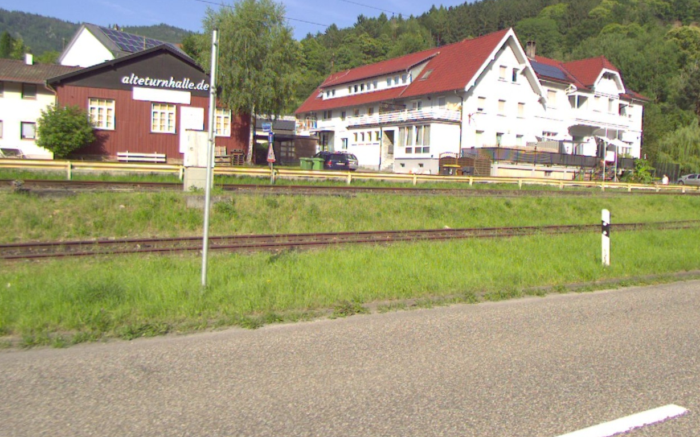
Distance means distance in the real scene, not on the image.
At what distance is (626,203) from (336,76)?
3925 centimetres

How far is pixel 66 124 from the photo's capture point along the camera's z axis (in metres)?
33.7

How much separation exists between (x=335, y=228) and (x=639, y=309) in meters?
8.03

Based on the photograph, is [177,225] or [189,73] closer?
[177,225]

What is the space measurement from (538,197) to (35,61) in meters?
37.9

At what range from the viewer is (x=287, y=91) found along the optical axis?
3754 centimetres

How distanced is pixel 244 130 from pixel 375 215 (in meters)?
25.4

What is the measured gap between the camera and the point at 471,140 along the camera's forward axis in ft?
146

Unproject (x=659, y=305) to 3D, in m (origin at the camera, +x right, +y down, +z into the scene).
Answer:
(4.08, 1.10, 7.50)

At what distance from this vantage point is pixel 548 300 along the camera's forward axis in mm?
7715

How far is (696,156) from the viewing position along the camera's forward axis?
251ft

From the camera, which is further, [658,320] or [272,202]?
[272,202]

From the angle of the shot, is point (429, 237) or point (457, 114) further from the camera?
point (457, 114)

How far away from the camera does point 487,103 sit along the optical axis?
1780 inches

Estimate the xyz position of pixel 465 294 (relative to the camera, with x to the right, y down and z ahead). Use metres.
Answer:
(1.57, 0.99, 7.76)

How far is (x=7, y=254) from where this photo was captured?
911cm

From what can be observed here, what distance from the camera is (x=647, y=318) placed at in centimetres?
677

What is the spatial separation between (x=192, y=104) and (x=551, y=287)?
33.7 m

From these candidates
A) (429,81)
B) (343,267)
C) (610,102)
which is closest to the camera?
(343,267)

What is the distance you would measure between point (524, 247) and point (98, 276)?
8.34 metres

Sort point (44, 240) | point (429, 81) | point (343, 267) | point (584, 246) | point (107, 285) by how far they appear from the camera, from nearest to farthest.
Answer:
point (107, 285) < point (343, 267) < point (44, 240) < point (584, 246) < point (429, 81)

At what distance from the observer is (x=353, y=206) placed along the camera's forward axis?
1665 centimetres

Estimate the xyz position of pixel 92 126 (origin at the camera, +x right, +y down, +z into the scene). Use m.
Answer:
(-16.74, -5.75, 36.13)
